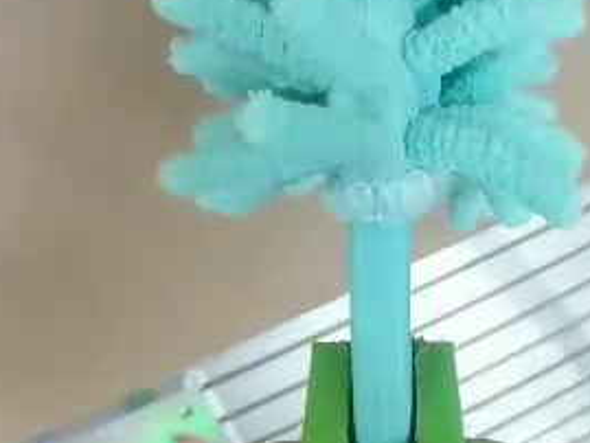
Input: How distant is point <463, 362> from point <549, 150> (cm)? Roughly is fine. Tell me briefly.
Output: Around 46 cm, point to point.
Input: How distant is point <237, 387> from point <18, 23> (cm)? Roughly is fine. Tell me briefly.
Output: Around 31 cm, point to point.
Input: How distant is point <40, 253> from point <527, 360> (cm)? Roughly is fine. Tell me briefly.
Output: Around 39 cm, point to point.
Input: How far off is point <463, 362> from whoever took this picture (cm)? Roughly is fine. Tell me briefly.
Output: Looks like 55 cm.
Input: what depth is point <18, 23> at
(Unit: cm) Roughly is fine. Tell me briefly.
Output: Approximately 27 cm.
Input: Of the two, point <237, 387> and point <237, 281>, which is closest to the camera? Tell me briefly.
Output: Closer: point <237, 281>
